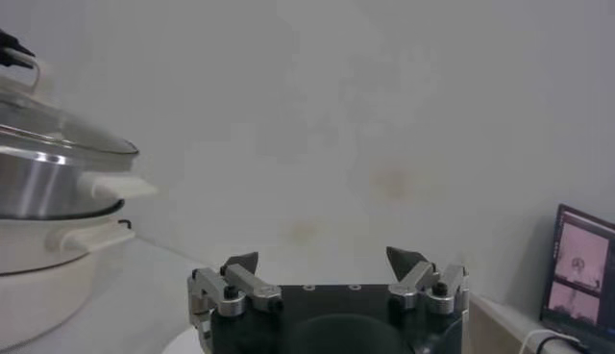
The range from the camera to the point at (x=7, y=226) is 10.8 inches.
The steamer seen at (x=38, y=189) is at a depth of 11.2 inches.
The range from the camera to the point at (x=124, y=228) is 15.0 inches.
